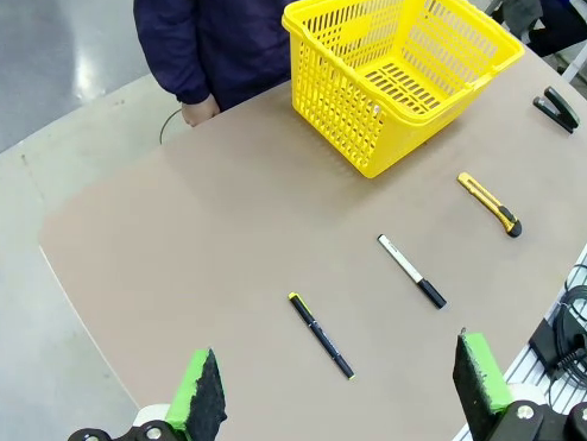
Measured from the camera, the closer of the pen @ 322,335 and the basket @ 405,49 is the pen.
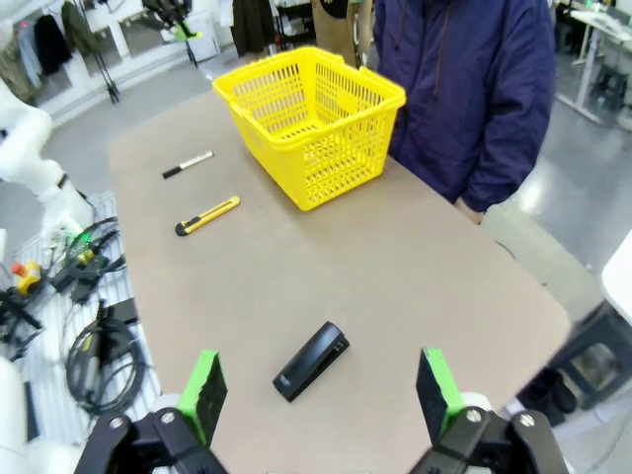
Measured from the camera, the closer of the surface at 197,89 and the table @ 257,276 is the table @ 257,276.
